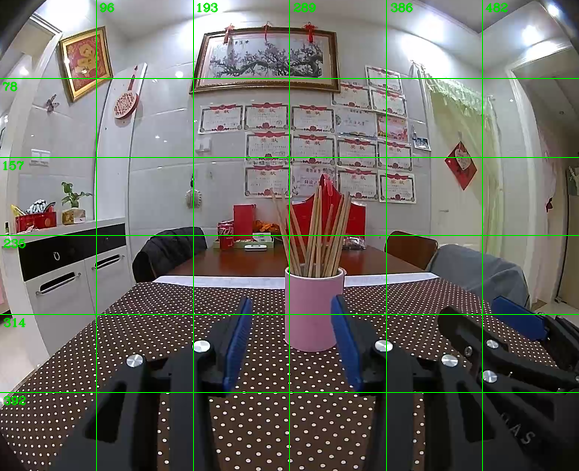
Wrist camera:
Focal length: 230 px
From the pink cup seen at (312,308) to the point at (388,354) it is 21.8 centimeters.
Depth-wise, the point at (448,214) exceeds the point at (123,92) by 42.7 centimeters.
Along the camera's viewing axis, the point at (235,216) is 116.3 centimeters out.
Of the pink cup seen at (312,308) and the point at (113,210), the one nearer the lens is the pink cup seen at (312,308).
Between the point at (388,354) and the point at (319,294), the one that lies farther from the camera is the point at (319,294).
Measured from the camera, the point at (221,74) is 118.0 centimeters away.
